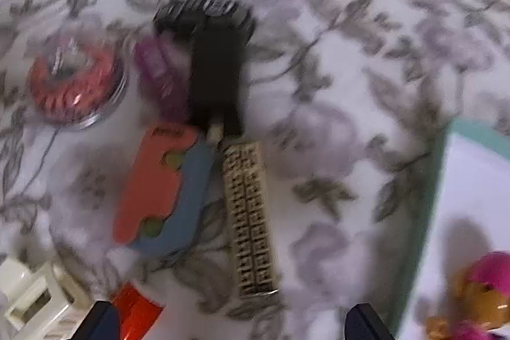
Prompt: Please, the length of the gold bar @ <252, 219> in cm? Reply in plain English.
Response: About 8.0 centimetres, I think.

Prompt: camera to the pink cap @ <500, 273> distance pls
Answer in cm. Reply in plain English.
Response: Its depth is about 13.3 centimetres.

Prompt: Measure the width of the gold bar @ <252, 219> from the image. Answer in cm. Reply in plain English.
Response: Best guess: 2.0 centimetres.

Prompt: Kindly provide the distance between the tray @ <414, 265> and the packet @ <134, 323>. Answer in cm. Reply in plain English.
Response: Best guess: 13.8 centimetres.

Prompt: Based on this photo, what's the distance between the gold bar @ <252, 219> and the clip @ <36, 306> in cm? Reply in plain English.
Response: Straight line: 12.5 centimetres.

